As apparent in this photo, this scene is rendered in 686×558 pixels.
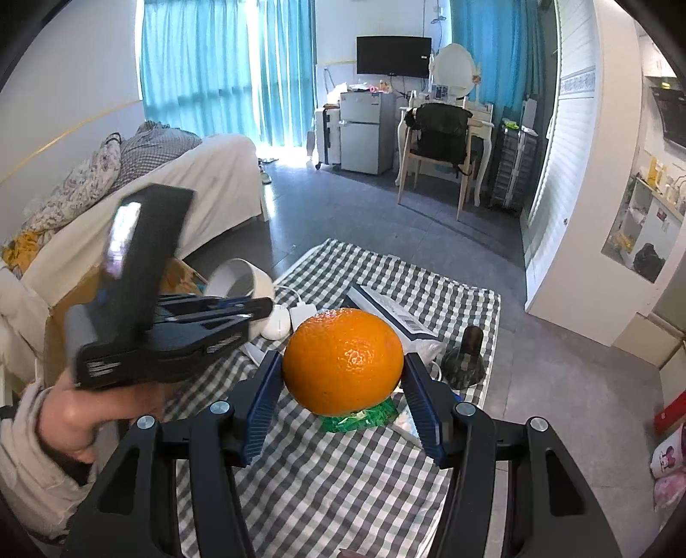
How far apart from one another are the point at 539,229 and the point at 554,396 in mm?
943

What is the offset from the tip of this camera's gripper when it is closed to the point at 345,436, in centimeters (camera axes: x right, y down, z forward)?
(0.2, 12.5, 12.7)

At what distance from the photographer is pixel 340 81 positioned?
2.109 metres

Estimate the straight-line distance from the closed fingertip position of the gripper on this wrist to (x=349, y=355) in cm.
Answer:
3.7

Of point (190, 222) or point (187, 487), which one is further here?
point (190, 222)

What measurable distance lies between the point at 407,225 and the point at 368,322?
159.5cm

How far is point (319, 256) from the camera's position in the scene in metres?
0.496

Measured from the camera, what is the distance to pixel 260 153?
10.032ft

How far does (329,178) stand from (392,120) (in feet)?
2.728

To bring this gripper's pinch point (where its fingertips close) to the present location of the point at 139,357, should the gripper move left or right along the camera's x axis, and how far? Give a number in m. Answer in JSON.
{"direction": "left", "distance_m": 0.098}

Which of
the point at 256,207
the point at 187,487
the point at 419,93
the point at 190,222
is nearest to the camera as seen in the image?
the point at 187,487

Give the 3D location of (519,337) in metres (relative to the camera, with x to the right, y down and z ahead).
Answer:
(0.749, 0.211, 0.933)

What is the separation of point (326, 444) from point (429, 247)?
1336 mm

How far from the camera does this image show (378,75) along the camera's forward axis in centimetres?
188.6

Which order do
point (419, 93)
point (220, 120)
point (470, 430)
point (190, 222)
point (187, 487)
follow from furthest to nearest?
1. point (220, 120)
2. point (419, 93)
3. point (190, 222)
4. point (187, 487)
5. point (470, 430)

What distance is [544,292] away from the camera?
92.3cm

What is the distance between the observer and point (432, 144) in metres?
1.391

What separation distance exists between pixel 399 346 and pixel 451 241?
1531 mm

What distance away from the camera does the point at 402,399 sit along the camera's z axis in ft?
0.935

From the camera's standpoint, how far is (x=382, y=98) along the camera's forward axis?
5.978 ft

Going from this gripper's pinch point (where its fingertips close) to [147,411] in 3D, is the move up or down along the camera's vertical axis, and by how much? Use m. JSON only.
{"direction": "down", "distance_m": 0.029}

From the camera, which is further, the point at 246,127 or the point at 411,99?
the point at 246,127

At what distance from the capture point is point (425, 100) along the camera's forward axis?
174.6 cm

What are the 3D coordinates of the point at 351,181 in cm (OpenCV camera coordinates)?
(7.5, -92.6, 217.9)

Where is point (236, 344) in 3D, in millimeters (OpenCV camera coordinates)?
(-67, 35, 153)

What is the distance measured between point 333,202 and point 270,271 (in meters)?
0.842

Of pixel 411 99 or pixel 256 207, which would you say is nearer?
pixel 256 207
